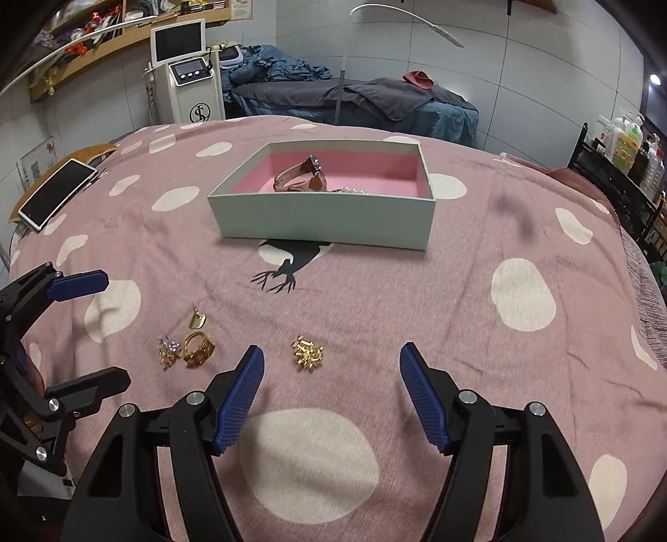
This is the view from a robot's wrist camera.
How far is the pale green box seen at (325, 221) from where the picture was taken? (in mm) The camera is 205 millimeters from the pale green box seen at (325, 221).
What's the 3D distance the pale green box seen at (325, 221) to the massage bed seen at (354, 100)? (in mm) Roughly 799 millimeters.
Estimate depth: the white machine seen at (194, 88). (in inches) Approximately 37.6 inches.
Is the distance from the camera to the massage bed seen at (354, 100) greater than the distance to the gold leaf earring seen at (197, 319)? Yep.
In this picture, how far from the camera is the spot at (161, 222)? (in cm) Its depth is about 24.7 centimeters.
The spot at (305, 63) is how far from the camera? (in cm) Around 129.0 centimeters.
